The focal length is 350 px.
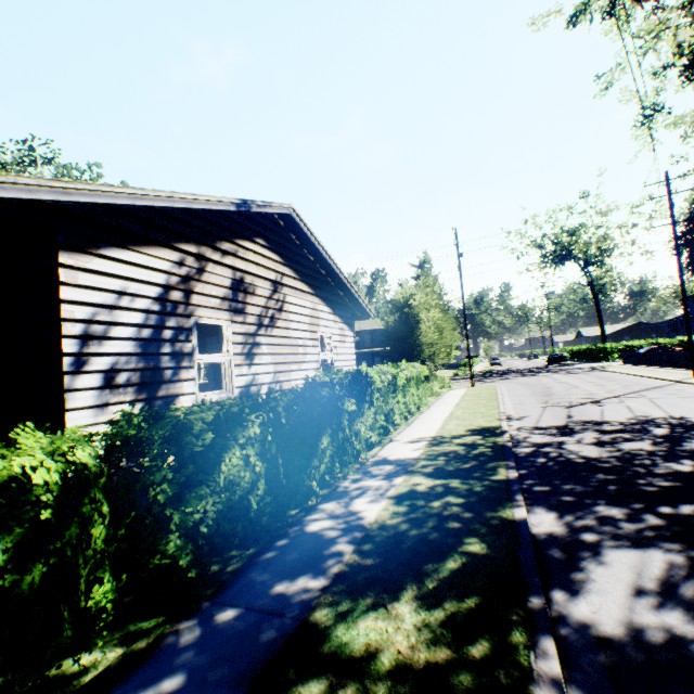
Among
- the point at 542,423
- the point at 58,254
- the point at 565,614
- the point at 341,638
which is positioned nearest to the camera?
the point at 341,638

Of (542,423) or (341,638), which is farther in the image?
(542,423)

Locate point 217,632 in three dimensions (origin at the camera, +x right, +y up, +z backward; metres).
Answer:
(-1.19, -2.63, -3.19)

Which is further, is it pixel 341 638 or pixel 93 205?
pixel 93 205

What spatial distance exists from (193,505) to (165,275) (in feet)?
12.6

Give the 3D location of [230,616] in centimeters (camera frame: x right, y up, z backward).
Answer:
(-114, -264, -339)

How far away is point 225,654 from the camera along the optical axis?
294cm

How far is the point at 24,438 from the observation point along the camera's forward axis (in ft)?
10.5

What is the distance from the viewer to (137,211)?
556cm

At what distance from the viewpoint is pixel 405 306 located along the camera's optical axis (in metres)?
18.6

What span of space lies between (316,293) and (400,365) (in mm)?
4193

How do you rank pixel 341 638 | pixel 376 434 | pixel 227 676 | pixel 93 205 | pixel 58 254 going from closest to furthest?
pixel 227 676 → pixel 341 638 → pixel 58 254 → pixel 93 205 → pixel 376 434

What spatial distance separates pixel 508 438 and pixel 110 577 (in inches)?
352

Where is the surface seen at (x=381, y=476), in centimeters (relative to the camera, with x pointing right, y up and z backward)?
(71, -268, -718)

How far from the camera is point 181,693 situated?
2605 millimetres

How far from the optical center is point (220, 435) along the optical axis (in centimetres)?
468

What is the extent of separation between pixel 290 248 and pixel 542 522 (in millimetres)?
8514

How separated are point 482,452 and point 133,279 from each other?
795cm

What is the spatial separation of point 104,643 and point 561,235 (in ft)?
188

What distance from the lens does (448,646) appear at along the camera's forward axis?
2.80 m

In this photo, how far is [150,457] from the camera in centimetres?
373

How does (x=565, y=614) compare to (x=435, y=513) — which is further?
(x=435, y=513)

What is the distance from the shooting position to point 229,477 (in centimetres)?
473
